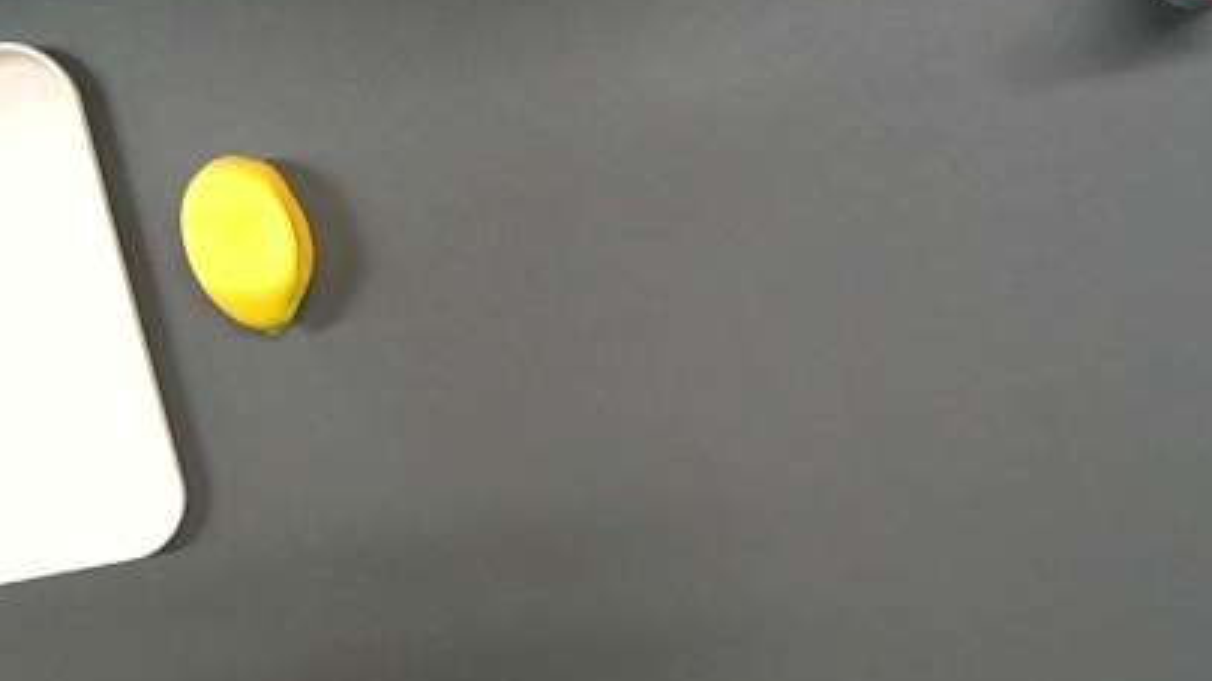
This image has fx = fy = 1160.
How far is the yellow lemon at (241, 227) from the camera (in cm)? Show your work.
Real size ≈ 8.3 cm
Edge pixels: (209, 163), (288, 321)
Size in the image = sqrt((288 - 209)^2 + (321 - 163)^2) = 177 px
Depth = focal length * real size / size in the image = 1160 * 8.3 / 177 = 54.4 cm
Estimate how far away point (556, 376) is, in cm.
59.5
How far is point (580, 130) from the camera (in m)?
0.575
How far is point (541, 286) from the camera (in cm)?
58.7
